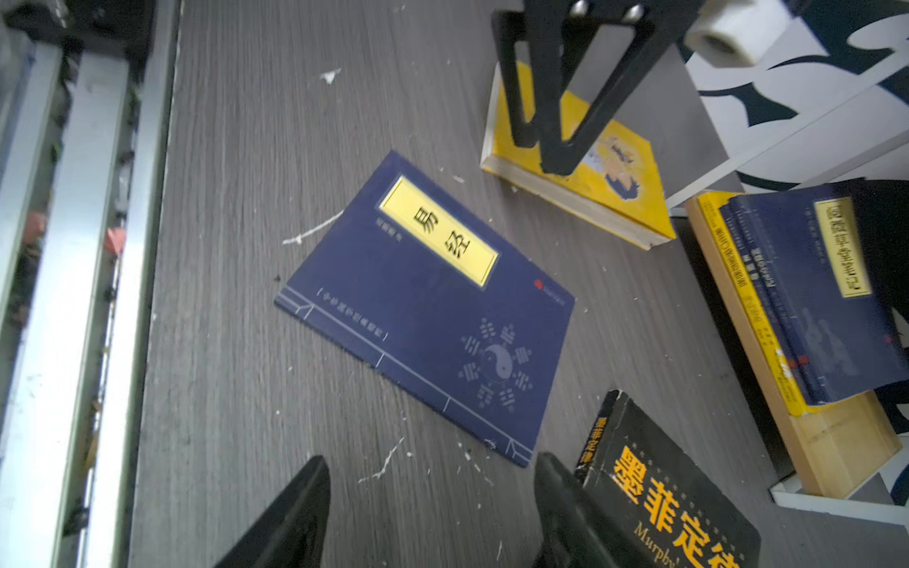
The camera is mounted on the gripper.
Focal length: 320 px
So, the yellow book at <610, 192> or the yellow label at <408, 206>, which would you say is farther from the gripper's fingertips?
yellow book

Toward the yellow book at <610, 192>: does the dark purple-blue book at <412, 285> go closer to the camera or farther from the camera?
farther

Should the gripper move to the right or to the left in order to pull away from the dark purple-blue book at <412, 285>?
right

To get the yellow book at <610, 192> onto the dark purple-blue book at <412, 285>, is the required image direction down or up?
down

